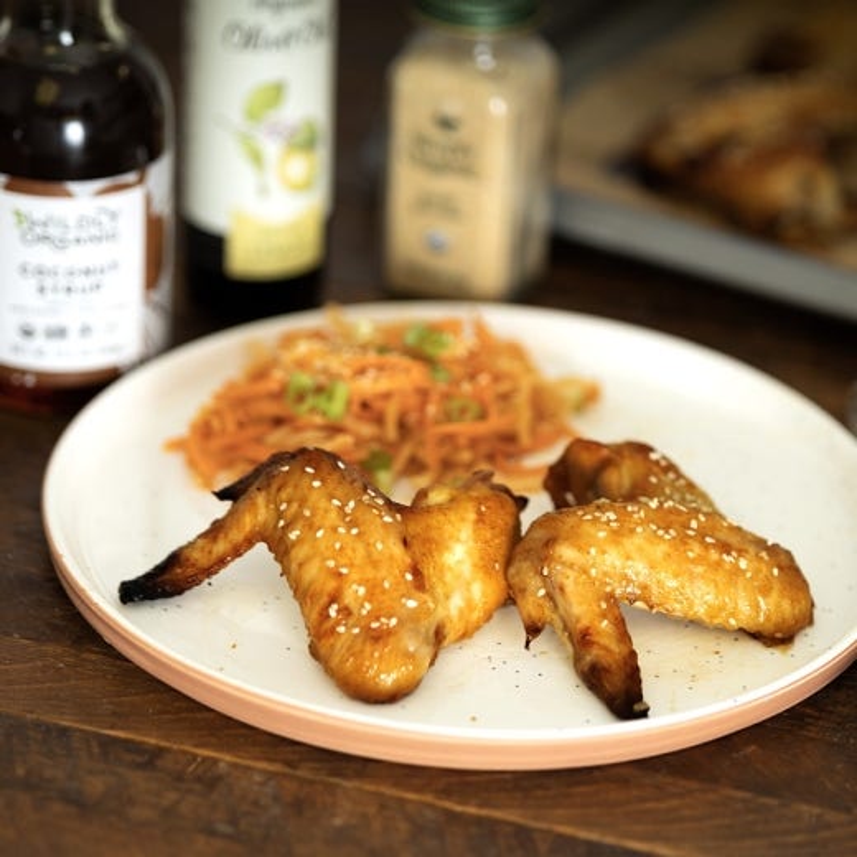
- What's the distance to the chicken wing at [360, 564] from the camera position?
- around 770 mm
- Give me the depth of the shredded carrot salad.
- around 906 mm
- how far away is the sliced green onion at [317, 396] from the shredded carrot salad at [389, 404]
- around 25 mm
- does the camera sit more than 620 mm from pixel [571, 37]
Yes or no?
- yes
- Is the separation between the sliced green onion at [317, 396] and the camera under 370 mm? Yes or no?
- no
- How much distance separates the camera from pixel [117, 526]?
- around 854 mm
- Length of the straight line joining pixel [126, 721] and the chicken wing at [360, 564]?
- around 83 mm
- For this image, determine the depth of pixel [493, 533].
- around 795 mm
